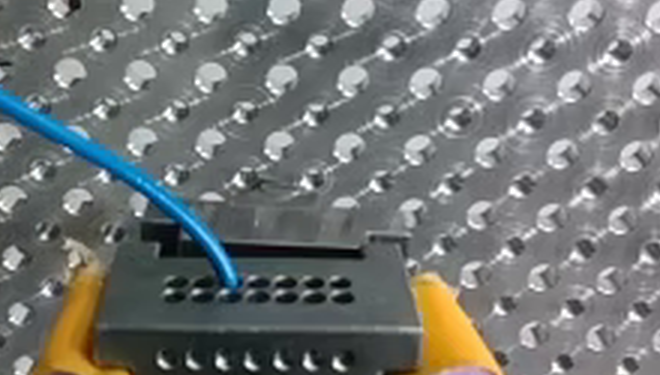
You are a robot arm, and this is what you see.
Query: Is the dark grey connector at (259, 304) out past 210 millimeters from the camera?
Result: Nope.
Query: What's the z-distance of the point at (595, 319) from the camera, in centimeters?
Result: 27.3 centimeters from the camera.
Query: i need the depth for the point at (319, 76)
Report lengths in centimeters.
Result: Depth: 24.2 centimeters.
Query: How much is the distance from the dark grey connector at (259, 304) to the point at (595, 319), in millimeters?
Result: 191 millimeters
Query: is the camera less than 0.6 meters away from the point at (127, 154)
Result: Yep.
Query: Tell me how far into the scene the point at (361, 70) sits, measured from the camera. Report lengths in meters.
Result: Approximately 0.244 meters.
